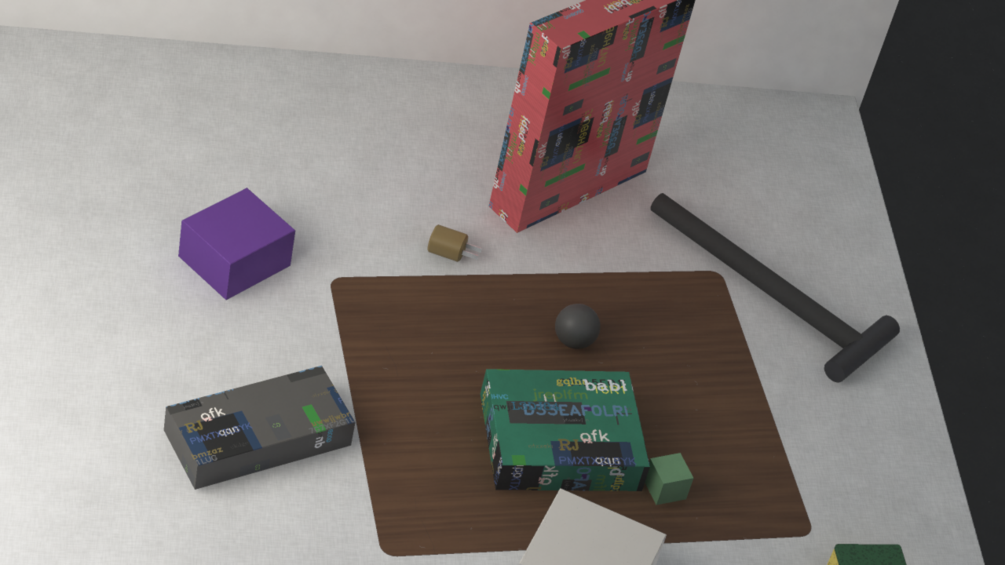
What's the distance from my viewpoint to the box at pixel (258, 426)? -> Approximately 2.27 metres
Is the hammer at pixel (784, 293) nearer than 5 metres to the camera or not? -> Yes
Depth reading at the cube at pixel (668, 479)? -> Approximately 2.31 metres
